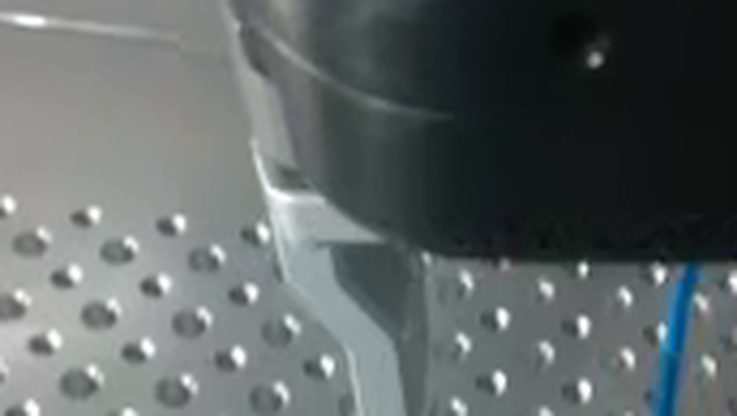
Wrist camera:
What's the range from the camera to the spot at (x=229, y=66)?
37.3 cm
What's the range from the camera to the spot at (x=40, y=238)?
32.5 cm
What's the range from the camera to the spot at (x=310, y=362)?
30.1 cm
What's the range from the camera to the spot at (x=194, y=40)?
37.9 cm
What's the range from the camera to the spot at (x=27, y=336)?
30.4 cm
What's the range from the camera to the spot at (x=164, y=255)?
32.3 cm
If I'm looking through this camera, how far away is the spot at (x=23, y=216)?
32.9 cm
